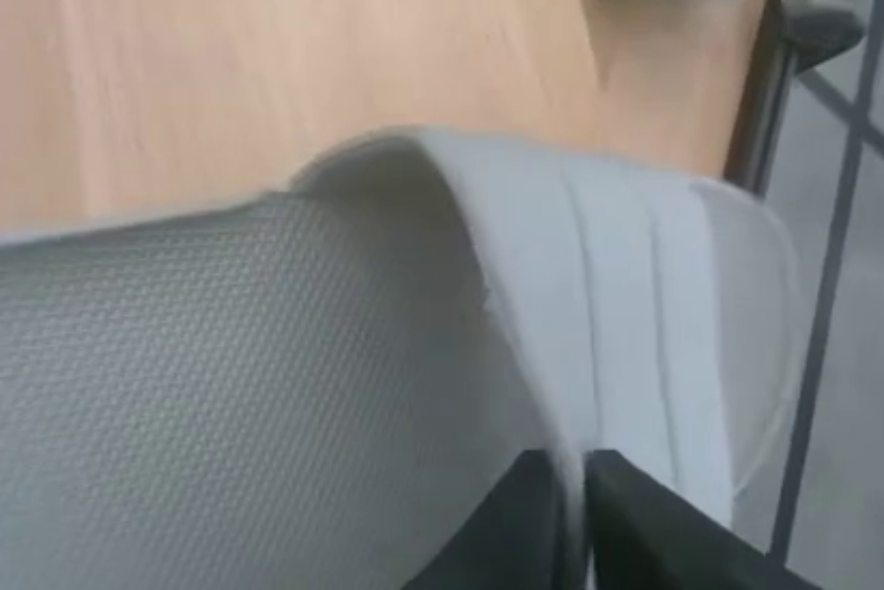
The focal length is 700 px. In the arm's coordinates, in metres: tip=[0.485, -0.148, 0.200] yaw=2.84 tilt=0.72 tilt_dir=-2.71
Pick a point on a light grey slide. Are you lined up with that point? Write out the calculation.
Light grey slide: at (231, 328)
Where the gripper would land if lowered straight down: (454, 481)
Gap right in the picture ≈ -0.040 m
Gap up in the picture ≈ 0.027 m
Picture right, in the arm's axes = (cos(yaw), sin(yaw)) = (cos(2.84), sin(2.84)) = (-0.955, 0.297)
Picture up, in the arm's axes = (-sin(yaw), cos(yaw)) = (-0.297, -0.955)
Move = gap right · picture right + gap up · picture up = -0.040 · (-0.955, 0.297) + 0.027 · (-0.297, -0.955) = (0.030, -0.038) m
Goal = tip + move = (0.485, -0.148) + (0.030, -0.038) = (0.515, -0.186) m
Length of the move = √(0.030² + (-0.038)²) = 0.048 m
Lined up (within 0.02 m)? 0.048 ≥ 0.02, so no
